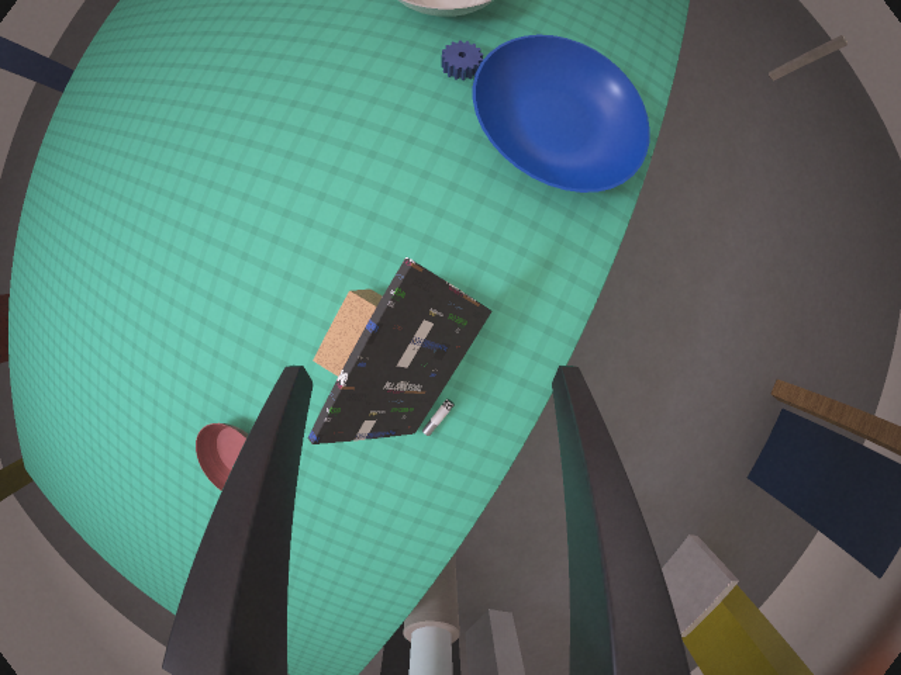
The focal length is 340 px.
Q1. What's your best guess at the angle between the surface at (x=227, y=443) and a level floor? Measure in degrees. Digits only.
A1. 0

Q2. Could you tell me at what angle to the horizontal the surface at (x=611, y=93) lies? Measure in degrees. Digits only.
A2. 43

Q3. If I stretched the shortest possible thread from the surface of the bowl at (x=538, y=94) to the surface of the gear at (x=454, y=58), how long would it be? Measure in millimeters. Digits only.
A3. 15

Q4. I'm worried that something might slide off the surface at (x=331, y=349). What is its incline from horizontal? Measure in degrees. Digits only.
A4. 0

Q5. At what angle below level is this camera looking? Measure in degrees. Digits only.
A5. 81

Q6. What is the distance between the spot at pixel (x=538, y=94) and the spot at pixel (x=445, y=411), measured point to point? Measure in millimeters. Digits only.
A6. 357

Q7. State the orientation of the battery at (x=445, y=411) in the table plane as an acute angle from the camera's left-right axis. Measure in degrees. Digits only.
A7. 53

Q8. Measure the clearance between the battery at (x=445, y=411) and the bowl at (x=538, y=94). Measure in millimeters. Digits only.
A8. 230

